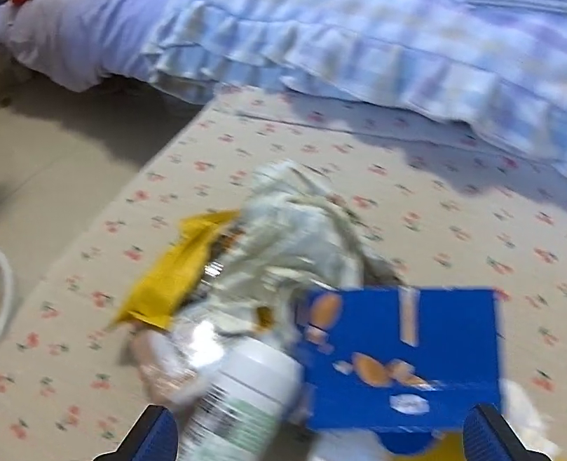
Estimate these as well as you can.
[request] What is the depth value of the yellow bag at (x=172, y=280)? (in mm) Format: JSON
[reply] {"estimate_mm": 247}
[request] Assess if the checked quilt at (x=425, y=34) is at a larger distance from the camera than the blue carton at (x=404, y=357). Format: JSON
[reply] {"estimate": true}
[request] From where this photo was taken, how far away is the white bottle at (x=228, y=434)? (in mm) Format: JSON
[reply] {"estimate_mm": 171}
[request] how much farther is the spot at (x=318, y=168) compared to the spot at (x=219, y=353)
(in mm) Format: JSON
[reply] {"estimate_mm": 163}
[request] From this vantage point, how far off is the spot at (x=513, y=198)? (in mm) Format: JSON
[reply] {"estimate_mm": 340}
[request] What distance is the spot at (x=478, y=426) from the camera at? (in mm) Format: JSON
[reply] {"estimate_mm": 93}
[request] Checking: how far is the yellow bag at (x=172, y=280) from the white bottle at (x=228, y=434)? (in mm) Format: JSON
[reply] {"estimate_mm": 104}
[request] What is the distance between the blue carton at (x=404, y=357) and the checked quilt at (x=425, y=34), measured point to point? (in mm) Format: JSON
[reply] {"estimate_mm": 292}
